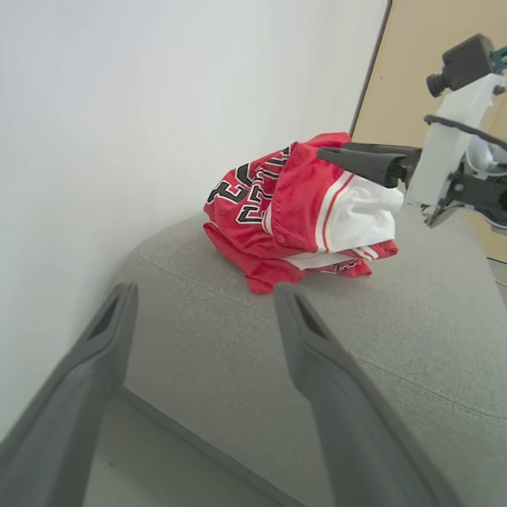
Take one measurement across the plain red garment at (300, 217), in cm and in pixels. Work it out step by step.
Real size ≈ 19.5 cm
Opposite edges: (214, 244), (375, 195)
Size in the image = √((375 - 214)² + (244 - 195)²) = 168 px
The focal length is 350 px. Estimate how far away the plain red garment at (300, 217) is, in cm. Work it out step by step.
Distance from the camera = focal length · real size / size in the image = 350 · 19.5 / 168 = 40.6 cm
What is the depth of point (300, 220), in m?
0.377
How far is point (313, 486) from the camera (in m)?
0.389
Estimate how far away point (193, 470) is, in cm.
52.7
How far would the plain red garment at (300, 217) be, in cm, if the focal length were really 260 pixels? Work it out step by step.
Distance from the camera = focal length · real size / size in the image = 260 · 19.5 / 168 = 30.2 cm
